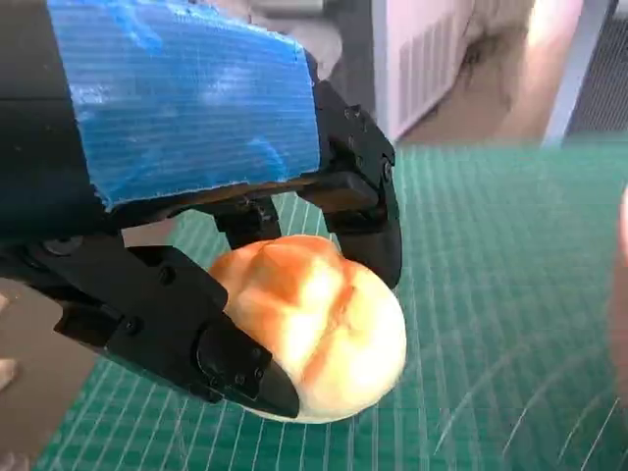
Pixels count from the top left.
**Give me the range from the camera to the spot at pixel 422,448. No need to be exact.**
Somewhere near 15 cm.

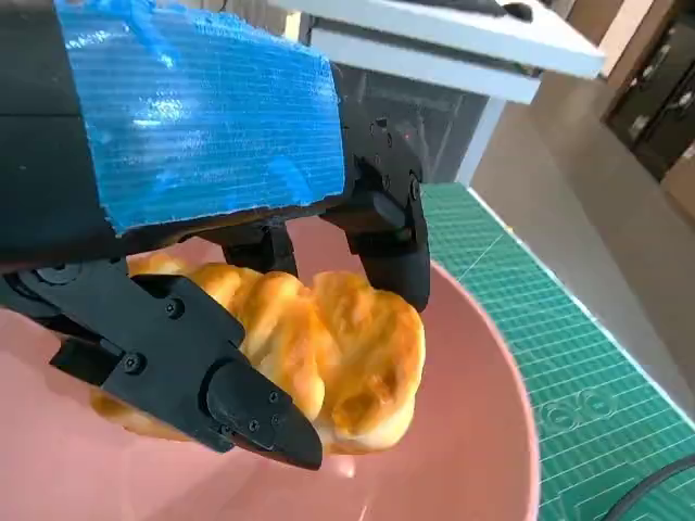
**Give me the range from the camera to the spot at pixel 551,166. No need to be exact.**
Somewhere near 224 cm.

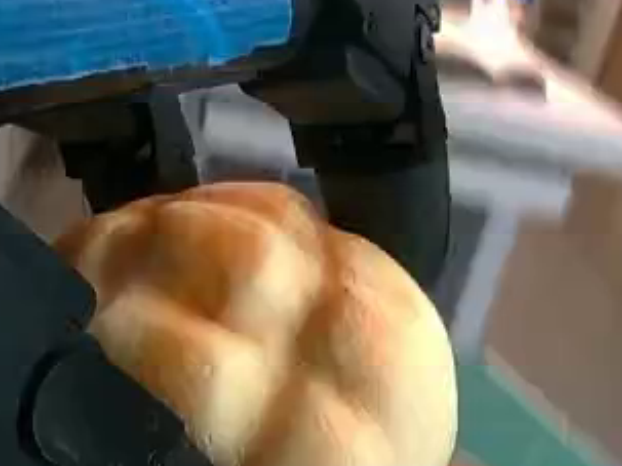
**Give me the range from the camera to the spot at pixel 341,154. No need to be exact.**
Somewhere near 13 cm.

